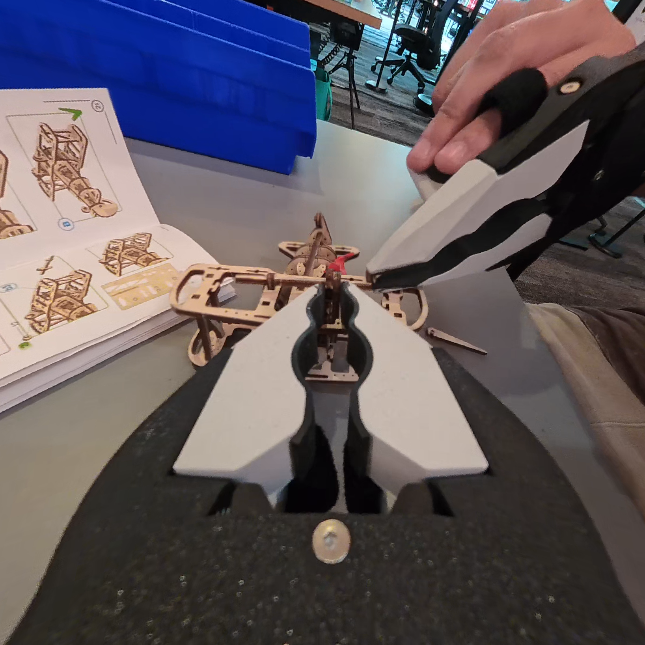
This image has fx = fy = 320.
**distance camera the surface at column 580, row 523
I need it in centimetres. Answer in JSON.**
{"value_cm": 5.4}

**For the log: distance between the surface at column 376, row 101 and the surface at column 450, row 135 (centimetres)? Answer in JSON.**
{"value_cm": 341.7}

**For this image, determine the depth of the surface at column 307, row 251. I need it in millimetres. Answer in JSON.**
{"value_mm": 193}

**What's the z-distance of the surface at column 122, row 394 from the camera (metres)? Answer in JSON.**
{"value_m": 0.170}

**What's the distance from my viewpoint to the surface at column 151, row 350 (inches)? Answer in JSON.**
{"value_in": 7.4}

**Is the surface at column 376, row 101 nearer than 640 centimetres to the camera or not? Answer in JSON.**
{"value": true}

